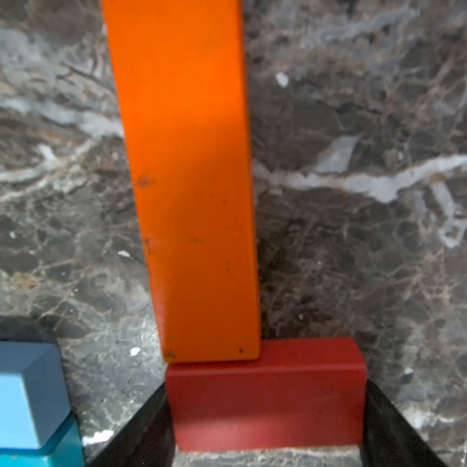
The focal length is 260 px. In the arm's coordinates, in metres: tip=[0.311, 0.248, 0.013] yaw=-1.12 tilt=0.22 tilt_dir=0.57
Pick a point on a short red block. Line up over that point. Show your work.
Short red block: at (288, 399)
Going straight down, the gripper lands at: (267, 387)
Gap right in the picture ≈ 0.007 m
Gap up in the picture ≈ 0.008 m (as if seen from straight overhead; perspective puts the point's pixel below the landing spot)
Picture right, in the arm's axes = (cos(yaw), sin(yaw)) = (cos(-1.12), sin(-1.12)) = (0.436, -0.900)
Picture up, in the arm's axes = (-sin(yaw), cos(yaw)) = (0.900, 0.436)
Move = gap right × picture right + gap up × picture up = 0.007 × (0.436, -0.900) + 0.008 × (0.900, 0.436) = (0.010, -0.003) m
New position = tip + move = (0.311, 0.248) + (0.010, -0.003) = (0.321, 0.245) m
Length of the move = √(0.010² + (-0.003)²) = 0.010 m
Lined up before moving (within 0.02 m)? 0.010 < 0.02, so yes
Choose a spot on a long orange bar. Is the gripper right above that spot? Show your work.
Long orange bar: at (174, 43)
Going straight down, the gripper lands at: (267, 387)
Gap right in the picture ≈ -0.021 m
Gap up in the picture ≈ 0.097 m
Picture right, in the arm's axes = (cos(yaw), sin(yaw)) = (cos(-1.12), sin(-1.12)) = (0.436, -0.900)
Picture up, in the arm's axes = (-sin(yaw), cos(yaw)) = (0.900, 0.436)
Move = gap right × picture right + gap up × picture up = -0.021 × (0.436, -0.900) + 0.097 × (0.900, 0.436) = (0.078, 0.061) m
New position = tip + move = (0.311, 0.248) + (0.078, 0.061) = (0.389, 0.309) m
Length of the move = √(0.078² + 0.061²) = 0.099 m
Lined up (within 0.02 m)? 0.099 ≥ 0.02, so no
